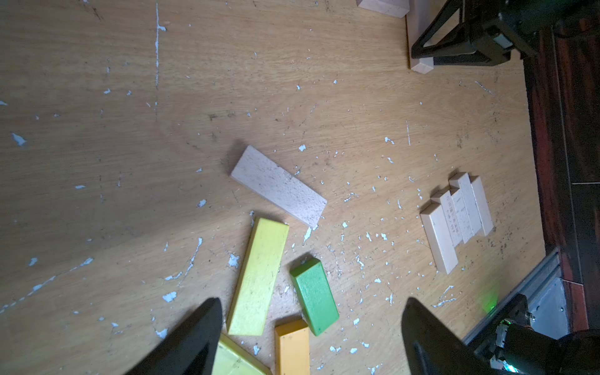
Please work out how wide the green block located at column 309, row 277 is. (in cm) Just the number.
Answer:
3.2
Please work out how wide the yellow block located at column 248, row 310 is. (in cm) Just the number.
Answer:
3.1
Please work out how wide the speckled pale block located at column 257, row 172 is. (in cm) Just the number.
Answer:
2.9
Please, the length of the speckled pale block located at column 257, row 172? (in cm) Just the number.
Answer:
8.9
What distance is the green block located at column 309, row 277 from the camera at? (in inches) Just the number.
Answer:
7.8
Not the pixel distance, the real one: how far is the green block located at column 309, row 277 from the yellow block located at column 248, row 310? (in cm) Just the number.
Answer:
5.8
